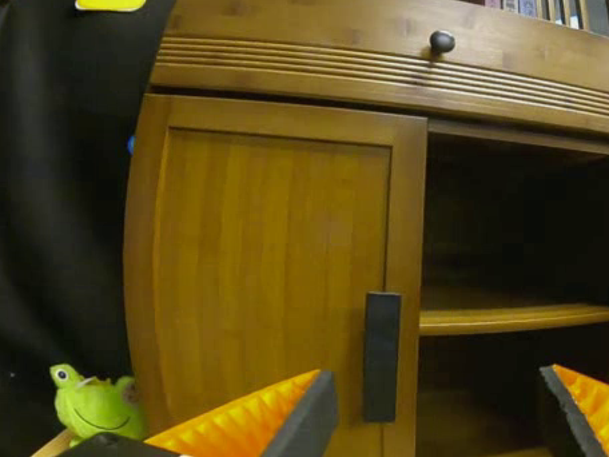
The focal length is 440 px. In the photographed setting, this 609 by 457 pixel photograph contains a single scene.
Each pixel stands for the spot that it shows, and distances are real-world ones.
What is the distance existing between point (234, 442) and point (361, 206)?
29.2cm

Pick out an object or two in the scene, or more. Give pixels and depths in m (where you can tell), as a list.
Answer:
- brown wooden double-door shoe cabinet (398, 75): 0.375 m
- small green frog toy (91, 401)

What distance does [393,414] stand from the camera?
1.202ft

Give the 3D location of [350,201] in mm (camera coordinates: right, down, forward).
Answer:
(41, -27, 376)

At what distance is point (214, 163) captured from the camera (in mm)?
380

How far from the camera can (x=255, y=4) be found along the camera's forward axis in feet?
1.258

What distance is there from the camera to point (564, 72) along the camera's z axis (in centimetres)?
37.1

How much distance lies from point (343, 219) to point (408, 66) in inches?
7.06

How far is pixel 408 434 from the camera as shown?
0.380m

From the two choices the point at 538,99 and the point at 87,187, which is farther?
the point at 87,187

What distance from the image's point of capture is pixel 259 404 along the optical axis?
13.2cm

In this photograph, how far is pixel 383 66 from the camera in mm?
376

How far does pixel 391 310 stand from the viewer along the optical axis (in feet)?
1.175

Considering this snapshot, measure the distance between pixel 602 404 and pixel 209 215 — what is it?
1.117ft

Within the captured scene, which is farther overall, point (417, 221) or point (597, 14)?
point (597, 14)

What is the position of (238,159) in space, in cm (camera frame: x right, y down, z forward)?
(-6.1, -6.8, 37.9)

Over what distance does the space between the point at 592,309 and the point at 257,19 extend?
54.1 centimetres
